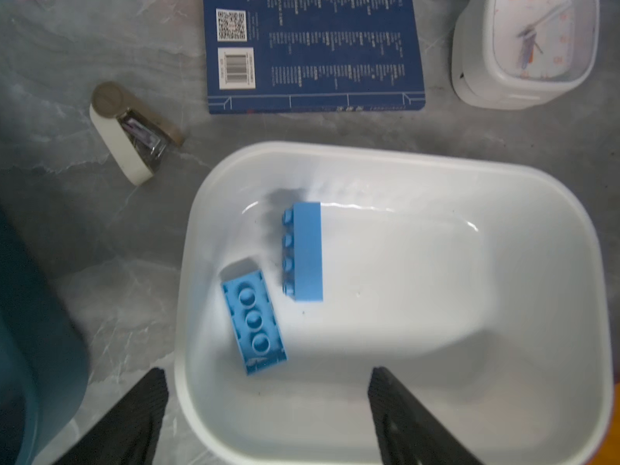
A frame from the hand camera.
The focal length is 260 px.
the white tub at (517,181) depth value (centimeters): 19.2
depth to the spot at pixel (392,359) (centimeters): 21.0
nearest to cam (the spot at pixel (526,119)|the spot at pixel (152,170)): spot at pixel (152,170)
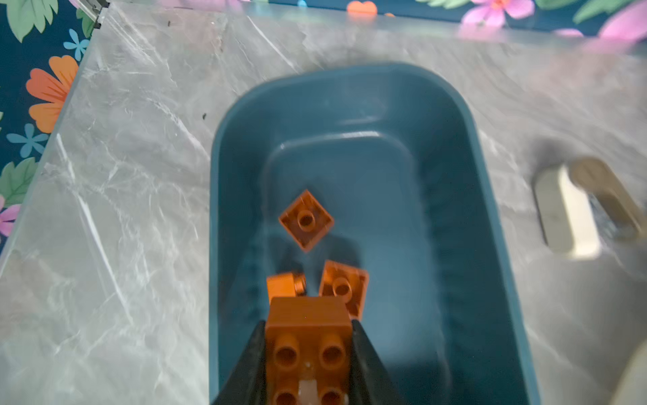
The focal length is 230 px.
the orange lego at (308,315) depth value (centimeters): 8.1
depth to the spot at pixel (546,89) (centimeters): 20.5
nearest to cam (the spot at pixel (158,204)|the spot at pixel (519,344)): spot at pixel (519,344)
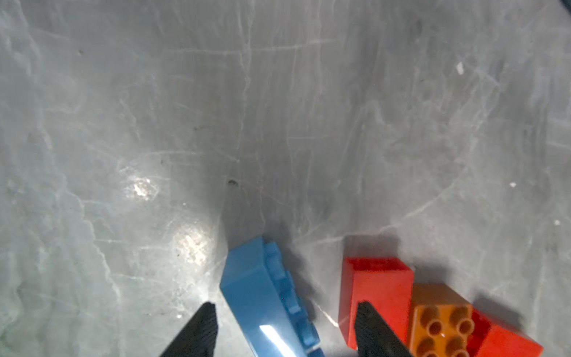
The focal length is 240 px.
the adjoining red brick at (380,285) depth value (centimeters): 12.0
depth to the blue brick at (255,297) (centimeters): 9.7
nearest to cam (the spot at pixel (161,226)|the spot at pixel (543,220)): spot at pixel (161,226)
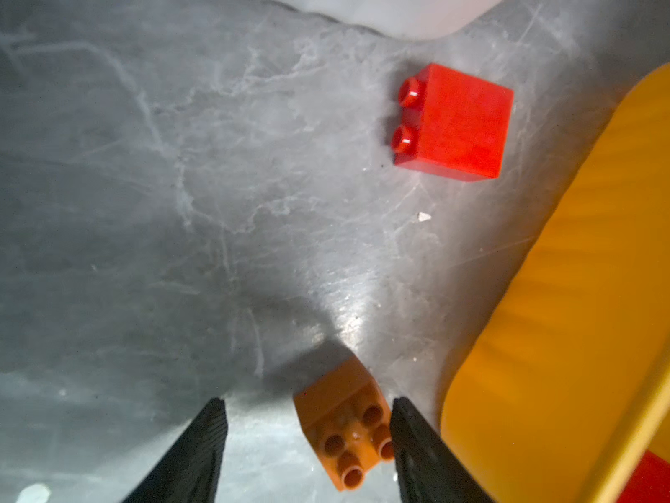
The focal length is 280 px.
the orange-brown brick at (343,431) depth value (centimeters): 10.0
depth to the spot at pixel (353,321) (centimeters): 11.9
nearest to cam (the red brick at (456,125)|the spot at pixel (143,66)): spot at pixel (143,66)
